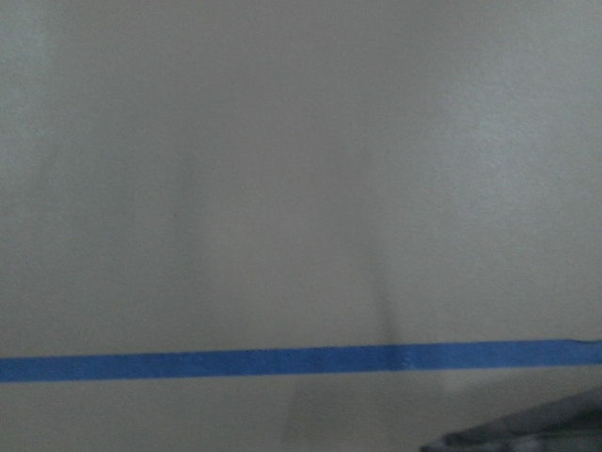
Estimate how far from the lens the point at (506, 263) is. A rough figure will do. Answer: 0.19 m.
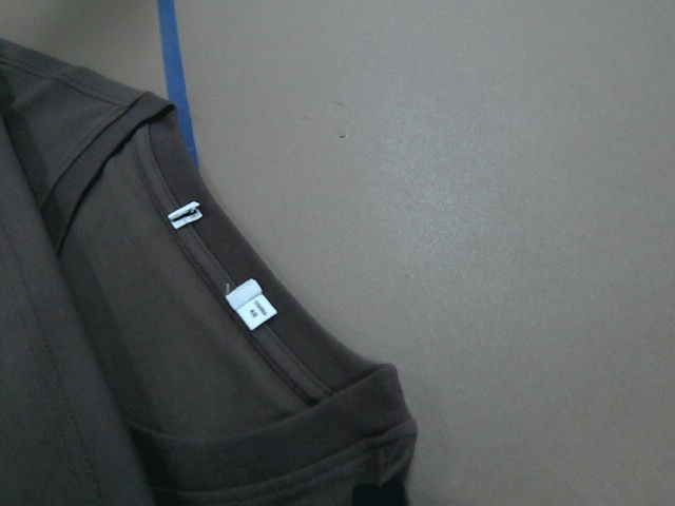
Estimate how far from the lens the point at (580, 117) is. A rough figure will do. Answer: 0.22 m.
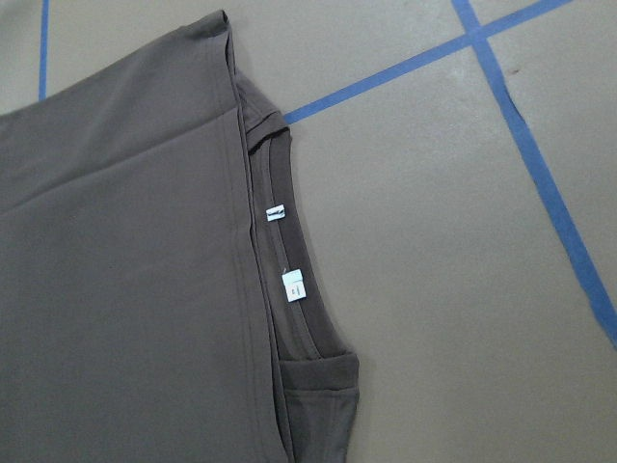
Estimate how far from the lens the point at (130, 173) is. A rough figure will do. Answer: 0.38 m.
